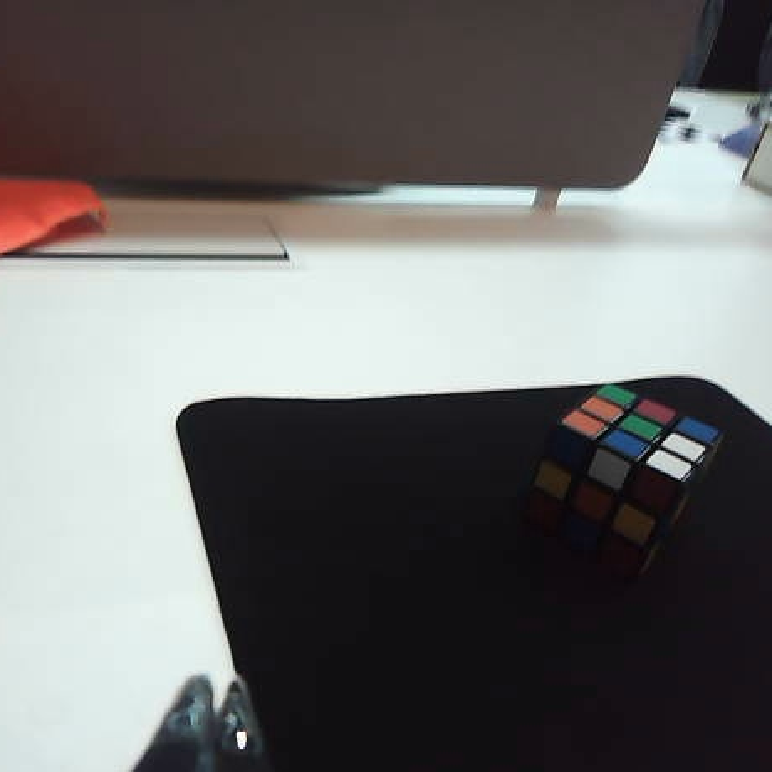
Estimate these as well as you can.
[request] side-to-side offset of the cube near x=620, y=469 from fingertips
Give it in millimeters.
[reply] Just about 149 millimeters to the right.
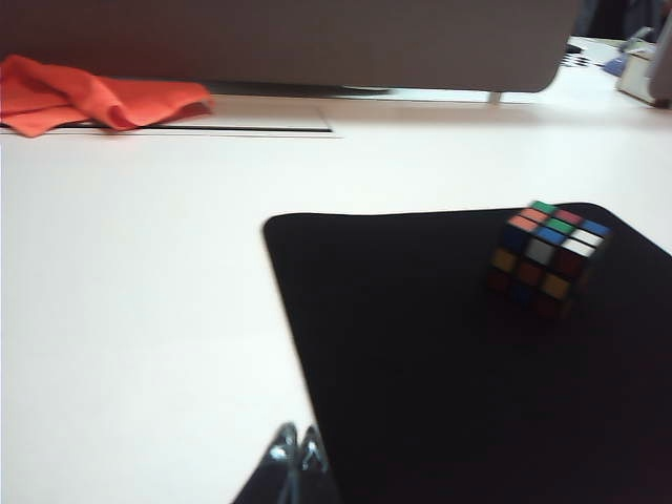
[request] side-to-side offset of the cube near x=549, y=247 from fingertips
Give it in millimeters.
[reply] Just about 143 millimeters to the right.
